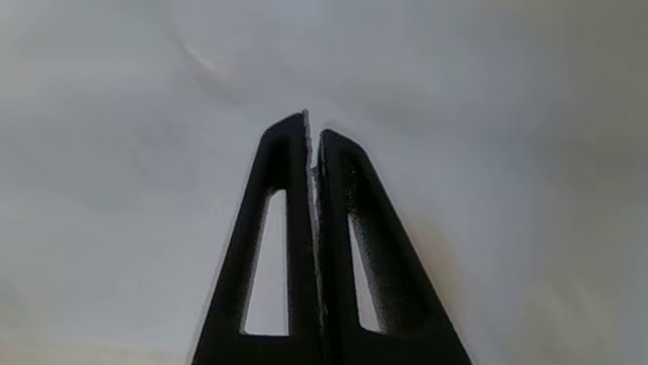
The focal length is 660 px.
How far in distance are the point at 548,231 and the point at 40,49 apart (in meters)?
0.319

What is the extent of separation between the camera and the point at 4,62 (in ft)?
1.208

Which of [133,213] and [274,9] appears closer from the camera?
[274,9]

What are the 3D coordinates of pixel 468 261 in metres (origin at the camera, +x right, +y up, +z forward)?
(0.090, -0.050, 0.431)

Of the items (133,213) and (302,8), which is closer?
(302,8)

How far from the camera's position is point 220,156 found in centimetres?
39.2

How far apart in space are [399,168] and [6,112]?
0.812ft

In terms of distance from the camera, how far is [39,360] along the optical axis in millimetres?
557

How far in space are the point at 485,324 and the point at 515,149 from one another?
0.153m

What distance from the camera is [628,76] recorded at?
13.28 inches

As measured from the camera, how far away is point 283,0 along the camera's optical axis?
327mm

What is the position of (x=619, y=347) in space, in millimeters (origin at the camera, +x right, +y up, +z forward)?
(196, -111, 466)

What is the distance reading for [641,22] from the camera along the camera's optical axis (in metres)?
0.321

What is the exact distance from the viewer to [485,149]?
1.218 feet

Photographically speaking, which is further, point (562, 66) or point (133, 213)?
point (133, 213)

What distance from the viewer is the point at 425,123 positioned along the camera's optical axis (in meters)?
0.363

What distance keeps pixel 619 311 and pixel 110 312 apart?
1.204 ft

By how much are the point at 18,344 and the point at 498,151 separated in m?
0.435

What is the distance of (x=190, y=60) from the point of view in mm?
351

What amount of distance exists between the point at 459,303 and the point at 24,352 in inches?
14.88

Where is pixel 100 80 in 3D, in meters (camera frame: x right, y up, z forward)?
(-0.131, 0.060, 0.367)
